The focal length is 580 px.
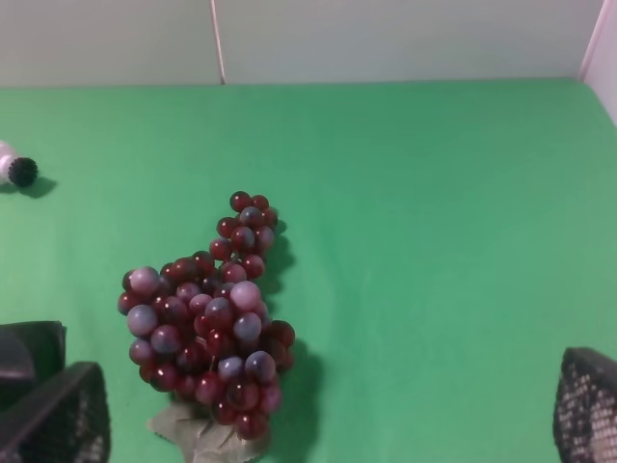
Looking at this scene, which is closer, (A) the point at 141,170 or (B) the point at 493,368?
(B) the point at 493,368

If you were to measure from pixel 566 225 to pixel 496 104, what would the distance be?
19.0cm

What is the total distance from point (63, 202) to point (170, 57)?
8.25 inches

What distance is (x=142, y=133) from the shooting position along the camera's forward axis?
0.601 meters

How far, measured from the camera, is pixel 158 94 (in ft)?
2.137

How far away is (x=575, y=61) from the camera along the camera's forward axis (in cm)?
66.9

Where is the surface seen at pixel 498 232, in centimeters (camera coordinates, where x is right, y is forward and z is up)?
(16.7, 50.5, 0.2)

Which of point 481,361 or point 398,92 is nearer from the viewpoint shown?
point 481,361

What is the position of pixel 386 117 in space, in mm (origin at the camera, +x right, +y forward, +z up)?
(86, 627, 128)

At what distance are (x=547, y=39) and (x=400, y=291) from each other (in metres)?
0.375

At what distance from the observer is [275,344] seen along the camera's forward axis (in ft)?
1.226

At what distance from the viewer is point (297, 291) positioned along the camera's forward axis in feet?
1.503

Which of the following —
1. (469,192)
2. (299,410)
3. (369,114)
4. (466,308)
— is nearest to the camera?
(299,410)

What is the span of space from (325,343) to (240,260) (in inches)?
3.61

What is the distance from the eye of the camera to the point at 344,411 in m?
0.387

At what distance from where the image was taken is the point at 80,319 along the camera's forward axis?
1.442 feet

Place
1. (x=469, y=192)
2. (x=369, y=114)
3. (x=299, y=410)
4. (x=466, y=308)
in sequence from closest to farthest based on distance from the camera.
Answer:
(x=299, y=410), (x=466, y=308), (x=469, y=192), (x=369, y=114)

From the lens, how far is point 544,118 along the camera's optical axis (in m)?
0.625

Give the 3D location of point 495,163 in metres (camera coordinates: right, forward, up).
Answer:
(0.185, 0.572, 0.071)

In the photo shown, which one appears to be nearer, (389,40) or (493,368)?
(493,368)

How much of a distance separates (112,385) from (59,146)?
28.7cm

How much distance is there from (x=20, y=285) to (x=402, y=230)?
0.315 m

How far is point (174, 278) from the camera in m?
0.406
